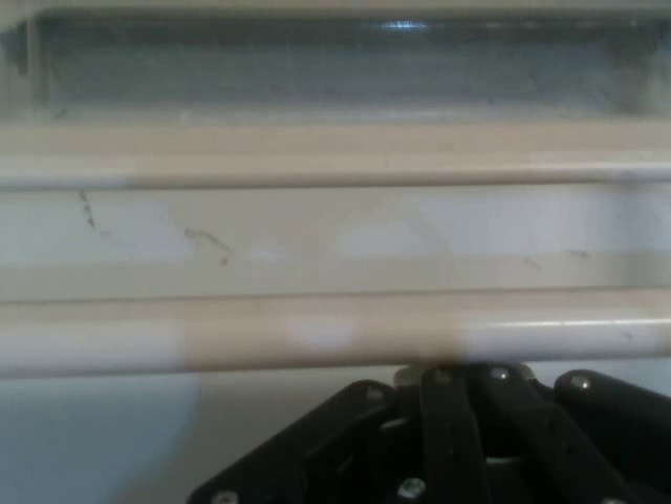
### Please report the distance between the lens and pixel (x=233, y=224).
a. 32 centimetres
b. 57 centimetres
a

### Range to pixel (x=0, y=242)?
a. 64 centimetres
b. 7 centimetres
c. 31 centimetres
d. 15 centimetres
c

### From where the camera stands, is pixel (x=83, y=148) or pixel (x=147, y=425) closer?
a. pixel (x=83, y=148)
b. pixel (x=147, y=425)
a

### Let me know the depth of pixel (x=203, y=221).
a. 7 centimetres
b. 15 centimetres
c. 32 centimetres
c

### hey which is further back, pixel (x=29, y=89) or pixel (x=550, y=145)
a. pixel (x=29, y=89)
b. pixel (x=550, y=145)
a

